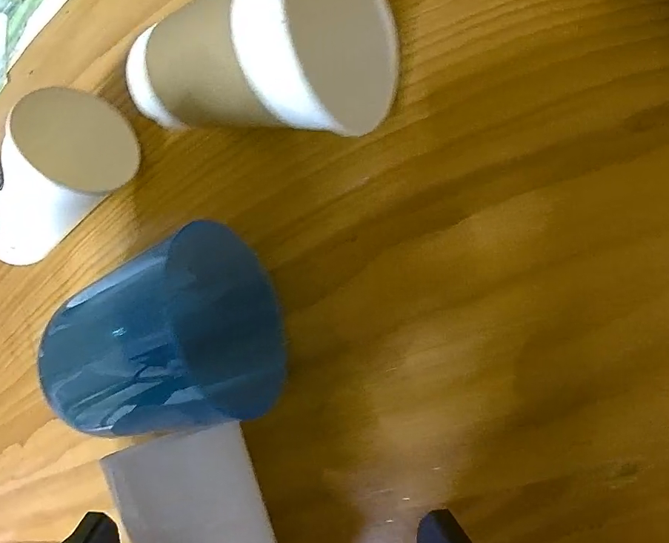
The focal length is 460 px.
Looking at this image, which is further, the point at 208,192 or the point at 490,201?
the point at 208,192

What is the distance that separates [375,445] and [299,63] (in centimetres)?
13.2

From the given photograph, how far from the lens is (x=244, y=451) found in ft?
0.517

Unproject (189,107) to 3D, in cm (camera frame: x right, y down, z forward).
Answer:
(-4.9, -6.2, 15.3)

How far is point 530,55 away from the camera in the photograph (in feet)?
0.482

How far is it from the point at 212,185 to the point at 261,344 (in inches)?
3.14

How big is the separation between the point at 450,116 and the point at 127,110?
170 mm

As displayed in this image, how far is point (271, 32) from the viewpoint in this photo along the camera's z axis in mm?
113

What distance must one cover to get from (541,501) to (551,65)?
15.6cm

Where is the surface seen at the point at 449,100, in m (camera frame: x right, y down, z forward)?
(0.043, -0.065, 0.159)

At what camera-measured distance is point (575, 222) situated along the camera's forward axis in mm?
139

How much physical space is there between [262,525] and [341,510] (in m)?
0.034

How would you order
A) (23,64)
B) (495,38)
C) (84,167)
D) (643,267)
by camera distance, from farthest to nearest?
(23,64), (84,167), (495,38), (643,267)

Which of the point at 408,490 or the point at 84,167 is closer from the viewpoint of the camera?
the point at 408,490

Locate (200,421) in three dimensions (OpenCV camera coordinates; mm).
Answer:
(-45, 50, 143)

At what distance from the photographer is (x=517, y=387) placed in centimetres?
14.3

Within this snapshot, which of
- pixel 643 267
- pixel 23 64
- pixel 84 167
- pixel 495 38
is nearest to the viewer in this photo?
pixel 643 267

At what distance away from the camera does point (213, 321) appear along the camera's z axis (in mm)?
143

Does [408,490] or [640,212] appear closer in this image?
[640,212]

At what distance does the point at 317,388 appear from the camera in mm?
172

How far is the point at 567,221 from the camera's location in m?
0.141

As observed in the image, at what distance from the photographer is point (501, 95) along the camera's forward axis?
15.1 centimetres

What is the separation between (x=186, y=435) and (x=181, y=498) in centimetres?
2.3
